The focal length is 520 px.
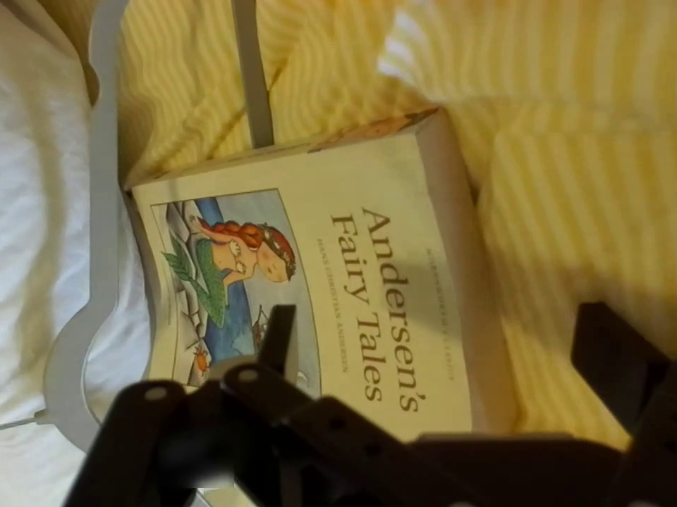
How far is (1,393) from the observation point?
0.904 ft

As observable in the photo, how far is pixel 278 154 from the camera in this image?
0.675 ft

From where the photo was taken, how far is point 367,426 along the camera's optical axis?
9.1cm

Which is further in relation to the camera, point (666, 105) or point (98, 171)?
point (98, 171)

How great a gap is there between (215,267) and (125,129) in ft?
0.327

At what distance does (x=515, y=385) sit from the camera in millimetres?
195

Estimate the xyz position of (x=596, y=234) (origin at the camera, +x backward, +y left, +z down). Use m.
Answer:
(-0.144, -0.072, -0.005)

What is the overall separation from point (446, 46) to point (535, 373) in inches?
4.58

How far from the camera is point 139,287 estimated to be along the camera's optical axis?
33.1 centimetres

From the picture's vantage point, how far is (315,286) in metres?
0.217

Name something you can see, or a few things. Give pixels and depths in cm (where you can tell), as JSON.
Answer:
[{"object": "grey hanger", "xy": [103, 212]}, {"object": "book", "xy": [381, 303], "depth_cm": 19.6}]

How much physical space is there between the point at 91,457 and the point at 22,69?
0.729ft

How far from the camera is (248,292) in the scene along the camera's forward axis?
0.254m

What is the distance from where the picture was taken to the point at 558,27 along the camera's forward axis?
128 millimetres

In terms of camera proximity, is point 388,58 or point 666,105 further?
point 388,58

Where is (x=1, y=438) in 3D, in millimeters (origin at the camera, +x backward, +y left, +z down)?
(-288, 187, 103)

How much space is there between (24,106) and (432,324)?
0.210 m

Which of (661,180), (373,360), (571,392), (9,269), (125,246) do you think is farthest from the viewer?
(125,246)
